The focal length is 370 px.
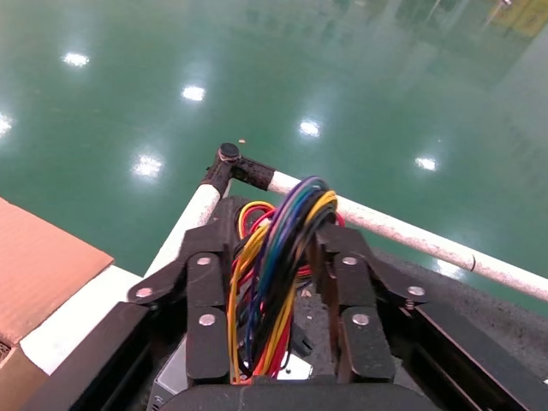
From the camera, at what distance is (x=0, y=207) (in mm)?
382

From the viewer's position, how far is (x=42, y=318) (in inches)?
11.81

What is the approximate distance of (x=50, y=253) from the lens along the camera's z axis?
1.184 ft

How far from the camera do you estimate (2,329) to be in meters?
0.279

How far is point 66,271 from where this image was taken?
0.351m

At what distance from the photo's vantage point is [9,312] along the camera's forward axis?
0.292m

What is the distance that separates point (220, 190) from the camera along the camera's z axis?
0.438 m

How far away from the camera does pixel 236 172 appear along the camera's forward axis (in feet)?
1.530

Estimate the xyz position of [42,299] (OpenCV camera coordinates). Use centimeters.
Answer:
(-20.6, 8.4, 31.4)
